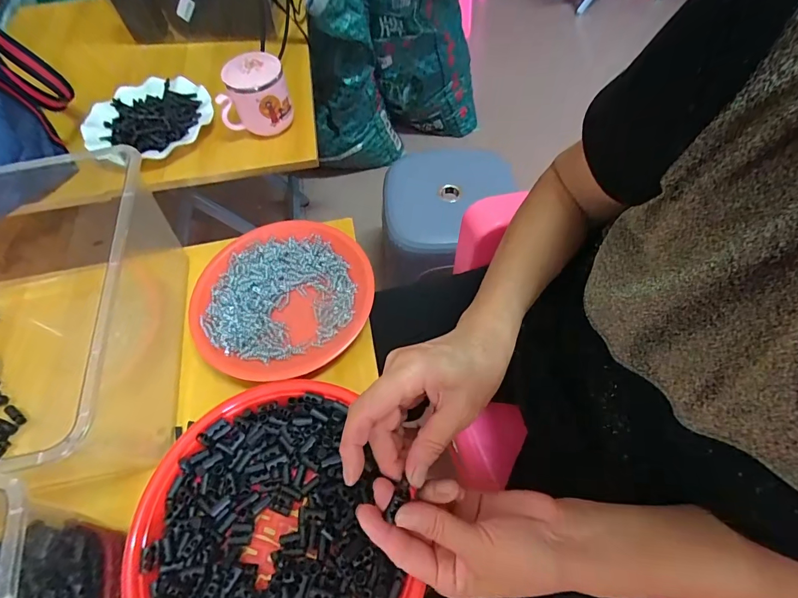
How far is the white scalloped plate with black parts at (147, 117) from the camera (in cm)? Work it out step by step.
Endpoints: (84, 141), (212, 101)
True span ≈ 20.2 cm
Span in pixels = √((212 − 84)² + (141 − 101)²) = 134 px
Focal length ≈ 410 px
Depth = focal length × true span ÷ span in pixels = 410 × 20.2 ÷ 134 = 61.8 cm
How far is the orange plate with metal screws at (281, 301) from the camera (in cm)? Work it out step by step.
Endpoints: (189, 301), (373, 301)
True span ≈ 20.1 cm
Span in pixels = 373 − 189 = 184 px
Depth = focal length × true span ÷ span in pixels = 410 × 20.1 ÷ 184 = 44.8 cm
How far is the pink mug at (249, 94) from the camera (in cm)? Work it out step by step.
Endpoints: (254, 51), (254, 135)
True span ≈ 11.7 cm
Span in pixels = 135 − 51 = 84 px
Depth = focal length × true span ÷ span in pixels = 410 × 11.7 ÷ 84 = 57.1 cm
